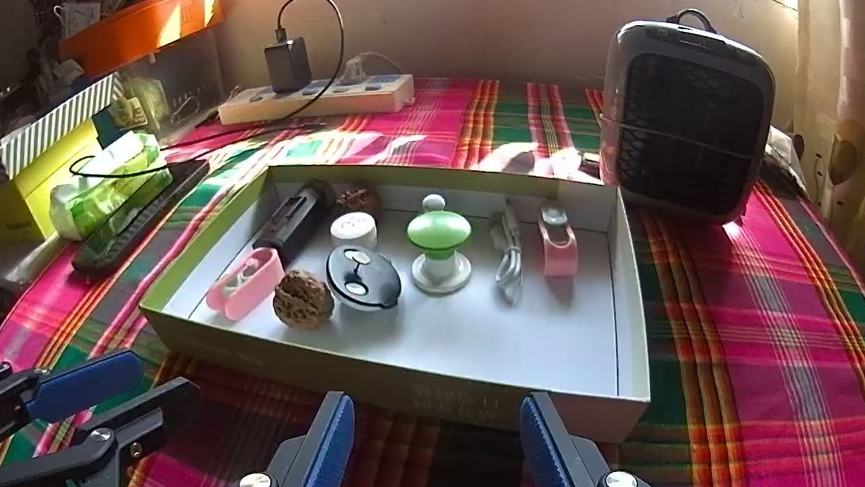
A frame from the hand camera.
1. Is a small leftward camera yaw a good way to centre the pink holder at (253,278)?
Yes
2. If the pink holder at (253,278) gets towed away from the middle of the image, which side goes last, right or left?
Right
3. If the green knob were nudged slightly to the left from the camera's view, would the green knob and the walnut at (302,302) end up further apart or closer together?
Closer together
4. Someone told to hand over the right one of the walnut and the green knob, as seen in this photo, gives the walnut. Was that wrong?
Yes
